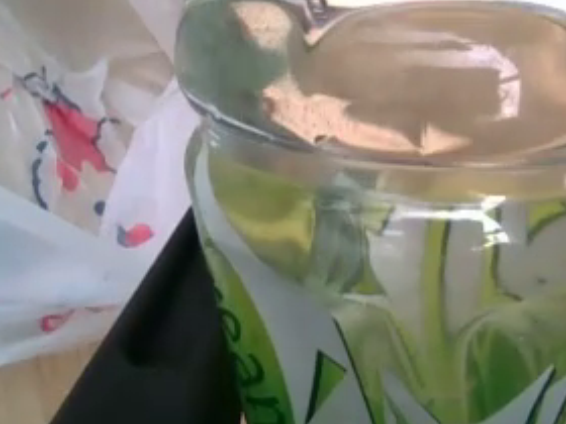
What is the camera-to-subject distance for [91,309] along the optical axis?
0.232m

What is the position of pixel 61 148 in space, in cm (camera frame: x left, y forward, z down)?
(9.9, 31.6, -2.9)

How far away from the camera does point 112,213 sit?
31.0cm

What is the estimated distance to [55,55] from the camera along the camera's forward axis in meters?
0.340

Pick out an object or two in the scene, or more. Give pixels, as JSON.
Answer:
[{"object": "bottle", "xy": [435, 134]}]

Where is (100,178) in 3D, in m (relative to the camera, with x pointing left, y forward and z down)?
(0.086, 0.329, -0.016)

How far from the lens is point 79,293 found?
0.733 ft

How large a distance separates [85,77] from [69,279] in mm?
163

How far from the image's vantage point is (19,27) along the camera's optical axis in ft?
1.061

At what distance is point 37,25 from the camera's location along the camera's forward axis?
0.334 meters

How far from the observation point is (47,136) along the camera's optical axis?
31.1cm

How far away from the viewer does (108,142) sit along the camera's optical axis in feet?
1.128
